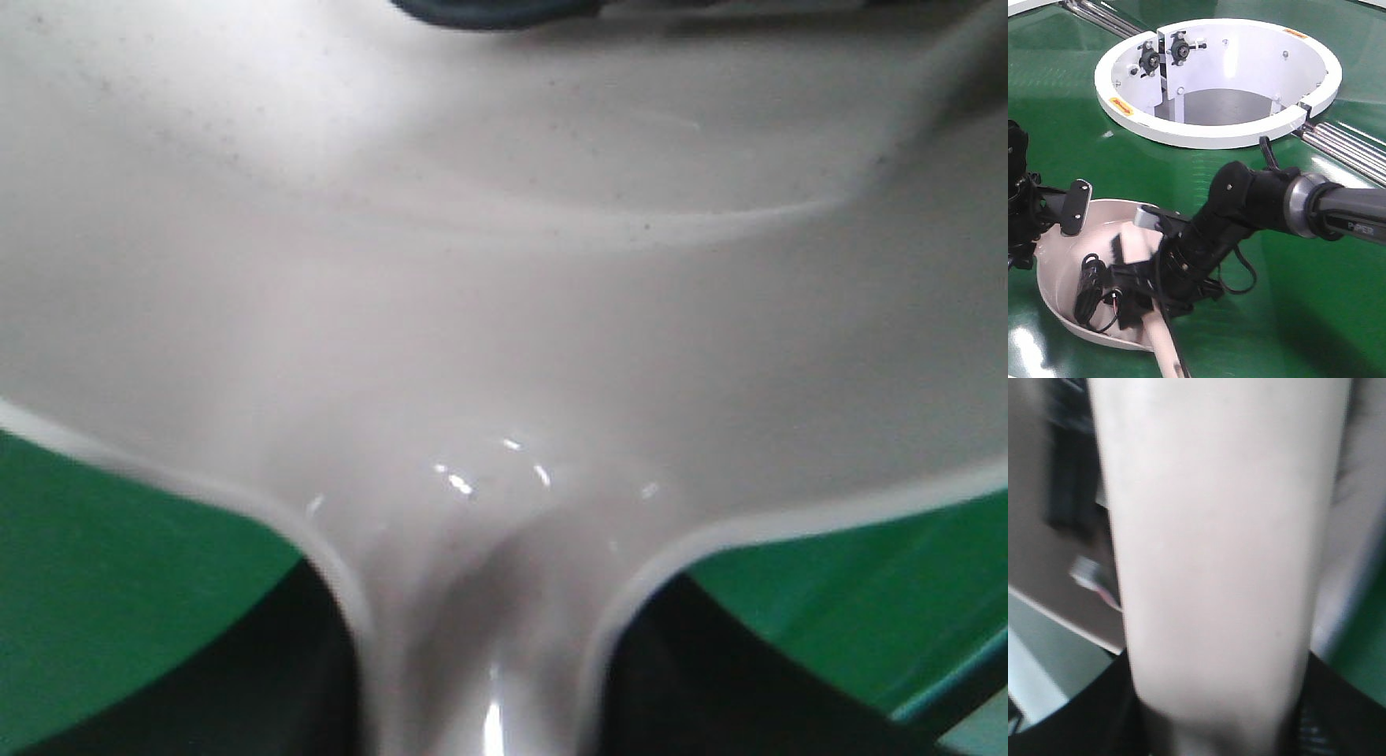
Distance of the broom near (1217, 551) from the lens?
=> I'd estimate 70 mm.
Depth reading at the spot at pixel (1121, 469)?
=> Depth: 69 mm.
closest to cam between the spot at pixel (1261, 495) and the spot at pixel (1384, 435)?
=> the spot at pixel (1261, 495)
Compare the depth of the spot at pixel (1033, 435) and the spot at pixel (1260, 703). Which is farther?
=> The spot at pixel (1033, 435) sits farther back.
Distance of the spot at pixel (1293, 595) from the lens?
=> Roughly 75 mm.
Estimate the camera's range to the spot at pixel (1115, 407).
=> 63 mm, roughly.
